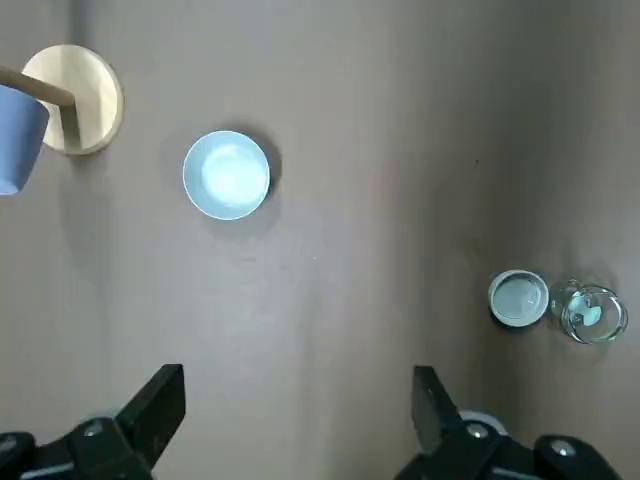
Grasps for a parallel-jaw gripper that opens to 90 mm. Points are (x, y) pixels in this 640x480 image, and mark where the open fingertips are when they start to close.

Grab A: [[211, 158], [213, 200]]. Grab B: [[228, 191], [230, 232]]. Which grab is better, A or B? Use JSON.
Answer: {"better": "B", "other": "too_narrow"}

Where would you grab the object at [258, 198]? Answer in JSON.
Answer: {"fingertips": [[224, 119], [229, 160]]}

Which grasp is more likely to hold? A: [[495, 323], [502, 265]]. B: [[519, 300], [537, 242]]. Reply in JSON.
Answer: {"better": "A", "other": "finger_hits_object"}

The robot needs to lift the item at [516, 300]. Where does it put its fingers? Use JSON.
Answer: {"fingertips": [[496, 322], [512, 265]]}

